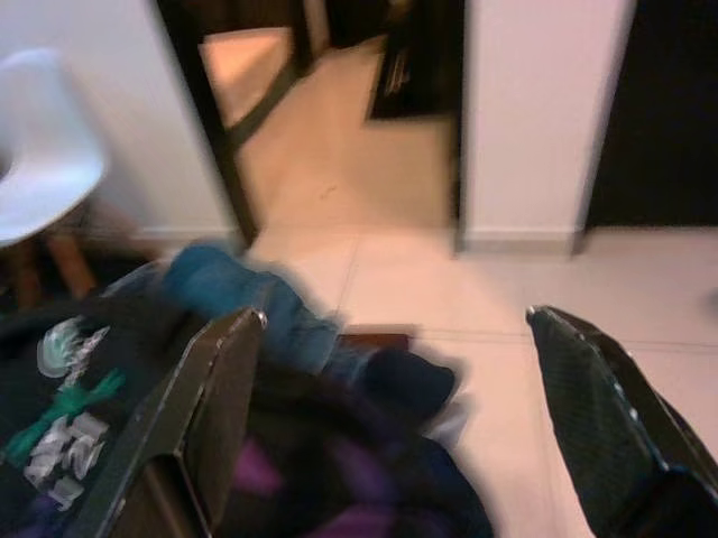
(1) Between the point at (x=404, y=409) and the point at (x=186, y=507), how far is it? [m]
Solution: Around 0.228 m.
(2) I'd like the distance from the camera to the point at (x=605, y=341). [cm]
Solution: It's 8.8 cm away.
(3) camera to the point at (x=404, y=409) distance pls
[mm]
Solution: The camera is 286 mm from the point at (x=404, y=409).
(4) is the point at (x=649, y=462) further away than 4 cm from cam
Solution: Yes.
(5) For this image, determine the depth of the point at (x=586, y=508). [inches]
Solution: Maybe 3.3 in.
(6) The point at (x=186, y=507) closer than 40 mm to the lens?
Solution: No.
